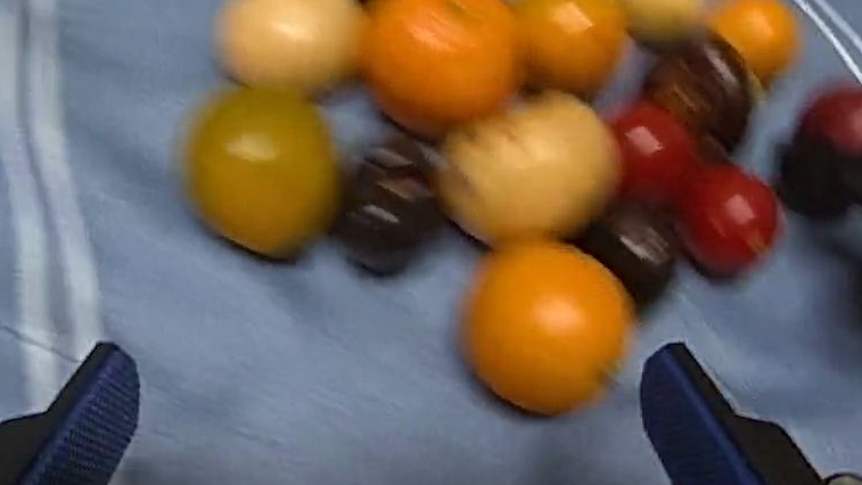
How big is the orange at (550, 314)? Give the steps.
True span: about 3.7 cm
Opposite edges: (513, 406), (578, 249)
Apparent span = sqrt((578 - 513)^2 + (406 - 249)^2) = 170 px
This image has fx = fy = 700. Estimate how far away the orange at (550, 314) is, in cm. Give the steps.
Distance = focal length * true span / apparent span = 700 * 3.7 / 170 = 15.2 cm
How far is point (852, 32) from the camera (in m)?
0.259
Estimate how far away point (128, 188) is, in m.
0.177
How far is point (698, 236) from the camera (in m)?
0.175
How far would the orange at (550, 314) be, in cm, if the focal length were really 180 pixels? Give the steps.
Distance = focal length * true span / apparent span = 180 * 3.7 / 170 = 3.9 cm
